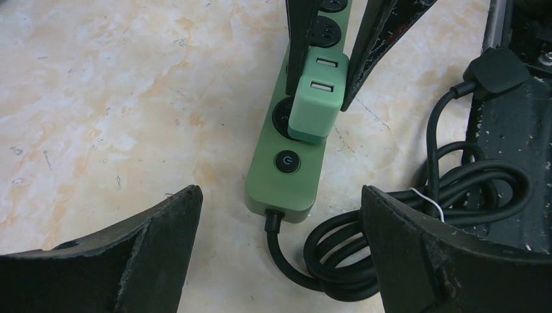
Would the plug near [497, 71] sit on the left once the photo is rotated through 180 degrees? Yes
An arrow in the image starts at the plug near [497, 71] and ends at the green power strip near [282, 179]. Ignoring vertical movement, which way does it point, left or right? Left
